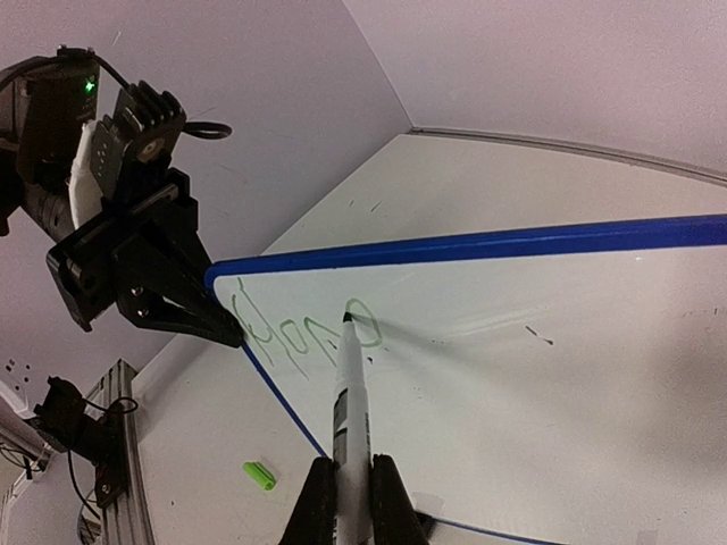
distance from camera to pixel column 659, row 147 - 36 cm
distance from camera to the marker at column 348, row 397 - 11 cm
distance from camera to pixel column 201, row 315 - 19 cm
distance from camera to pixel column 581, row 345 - 10 cm
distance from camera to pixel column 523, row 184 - 46 cm
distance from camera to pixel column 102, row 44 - 45 cm
